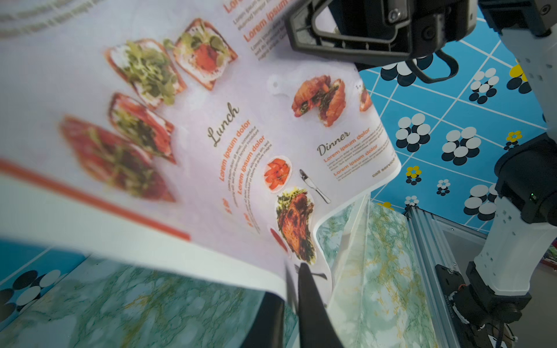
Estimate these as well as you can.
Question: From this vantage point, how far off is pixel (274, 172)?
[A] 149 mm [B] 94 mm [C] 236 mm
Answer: A

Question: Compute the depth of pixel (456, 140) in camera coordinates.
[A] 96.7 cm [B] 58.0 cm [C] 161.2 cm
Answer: B

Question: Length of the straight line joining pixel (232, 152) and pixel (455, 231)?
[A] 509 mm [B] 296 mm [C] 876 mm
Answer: C

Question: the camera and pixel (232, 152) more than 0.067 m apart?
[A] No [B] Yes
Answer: B

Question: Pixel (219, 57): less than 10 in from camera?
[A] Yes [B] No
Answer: A

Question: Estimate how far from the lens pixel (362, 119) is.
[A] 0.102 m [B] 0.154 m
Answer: B

